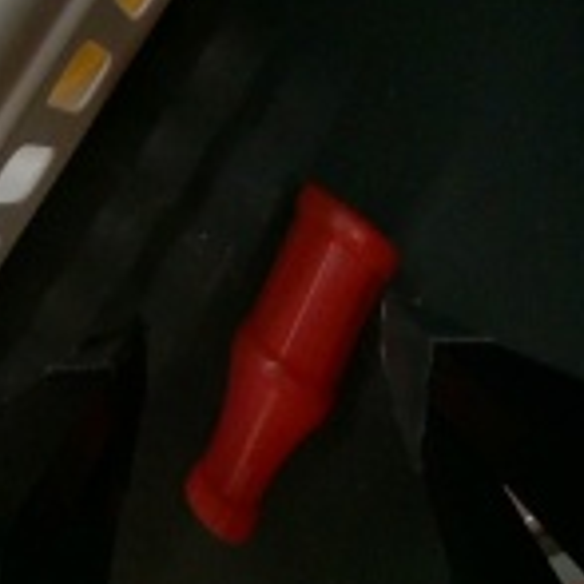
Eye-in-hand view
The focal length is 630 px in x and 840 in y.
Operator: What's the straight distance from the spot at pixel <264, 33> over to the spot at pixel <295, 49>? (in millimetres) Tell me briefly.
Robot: Straight line: 9mm.
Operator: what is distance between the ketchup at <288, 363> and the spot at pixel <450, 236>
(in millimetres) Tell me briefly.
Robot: Estimated: 48mm.
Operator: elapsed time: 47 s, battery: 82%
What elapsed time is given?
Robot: 47 s
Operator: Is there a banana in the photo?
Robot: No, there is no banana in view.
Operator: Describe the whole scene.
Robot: A red, bottle-shaped object lies at an angle on a dark surface, with dark gripper fingers on either side of it. In the upper left corner there is part of a pale item with a row of rounded openings, and a thin, light-colored pointed object shows at the lower right.
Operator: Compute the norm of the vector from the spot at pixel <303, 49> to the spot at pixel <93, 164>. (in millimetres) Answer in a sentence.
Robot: It comes to 59mm.
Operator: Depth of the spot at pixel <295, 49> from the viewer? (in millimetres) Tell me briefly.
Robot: Estimated at 155mm.
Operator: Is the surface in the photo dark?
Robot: Yes, the surface is dark.
